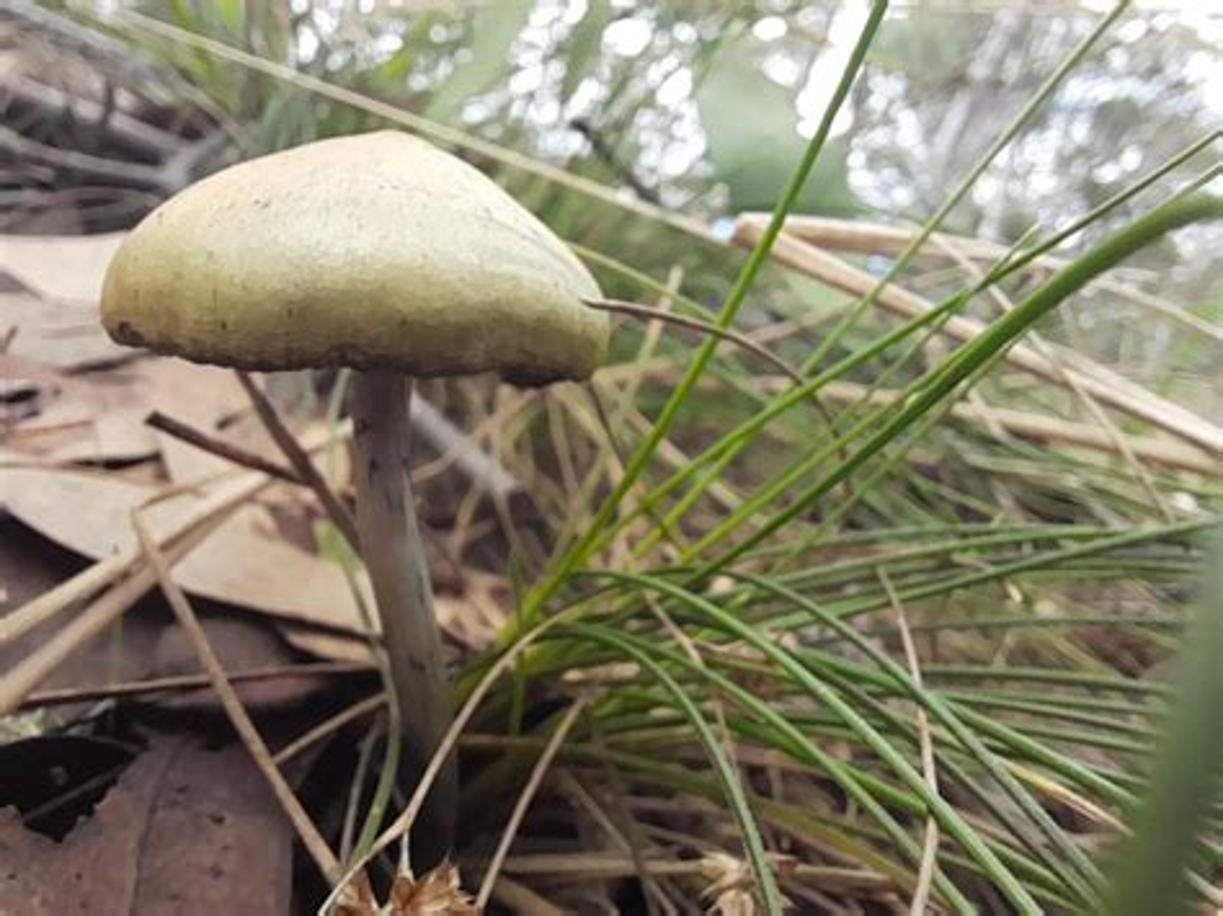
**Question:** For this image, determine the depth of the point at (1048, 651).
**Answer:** 18.7 cm

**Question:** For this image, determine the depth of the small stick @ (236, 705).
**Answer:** 14.9 cm

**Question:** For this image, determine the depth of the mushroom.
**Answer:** 12.3 cm

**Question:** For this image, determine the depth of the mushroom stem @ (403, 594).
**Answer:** 15.1 cm

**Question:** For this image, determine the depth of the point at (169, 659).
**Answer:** 15.7 cm

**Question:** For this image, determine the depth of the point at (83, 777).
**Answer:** 14.7 cm

